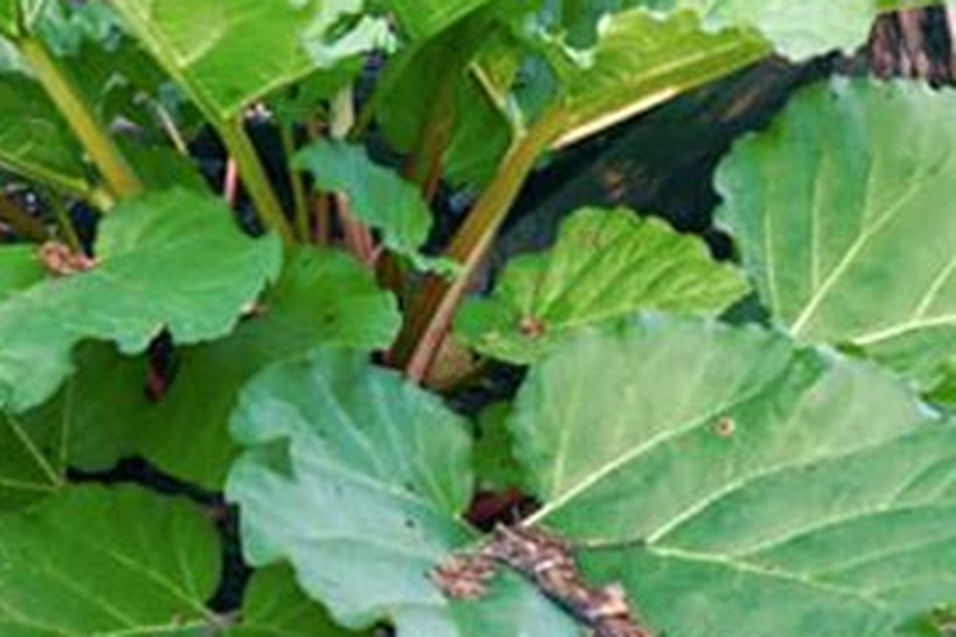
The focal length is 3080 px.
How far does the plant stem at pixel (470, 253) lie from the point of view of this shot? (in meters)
About 2.203 meters.

